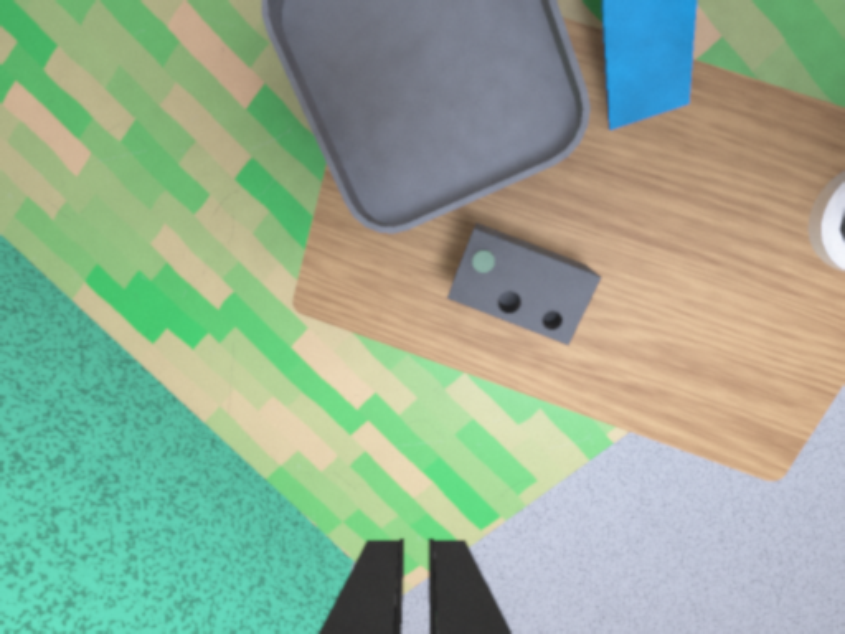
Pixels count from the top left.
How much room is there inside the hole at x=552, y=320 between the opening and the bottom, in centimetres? 2.8 centimetres
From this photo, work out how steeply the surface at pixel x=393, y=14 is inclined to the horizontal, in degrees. 0 deg
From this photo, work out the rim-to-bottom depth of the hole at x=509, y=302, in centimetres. 2.9 centimetres
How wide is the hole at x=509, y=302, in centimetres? 1.9 centimetres
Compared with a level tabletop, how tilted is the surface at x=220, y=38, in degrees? 0 deg
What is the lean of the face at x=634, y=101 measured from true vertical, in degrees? 55 deg
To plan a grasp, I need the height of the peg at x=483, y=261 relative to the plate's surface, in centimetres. 0.7 centimetres
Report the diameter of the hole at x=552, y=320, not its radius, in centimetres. 1.6 centimetres
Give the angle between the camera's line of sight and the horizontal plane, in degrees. 73 deg
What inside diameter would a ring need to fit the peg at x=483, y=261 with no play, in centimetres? 1.7 centimetres
